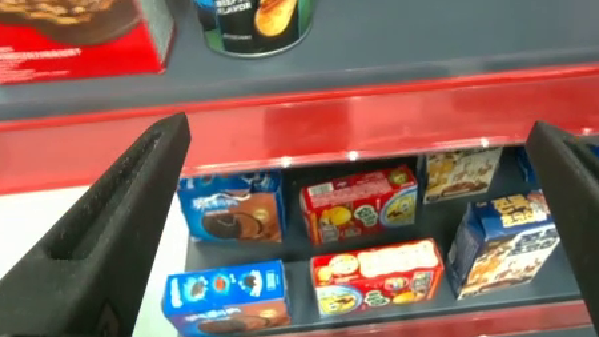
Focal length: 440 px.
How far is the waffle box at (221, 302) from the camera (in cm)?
48.7
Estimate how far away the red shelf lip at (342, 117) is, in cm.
25.5
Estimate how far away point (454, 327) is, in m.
0.561
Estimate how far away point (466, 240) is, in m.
0.497
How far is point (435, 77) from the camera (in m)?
0.237
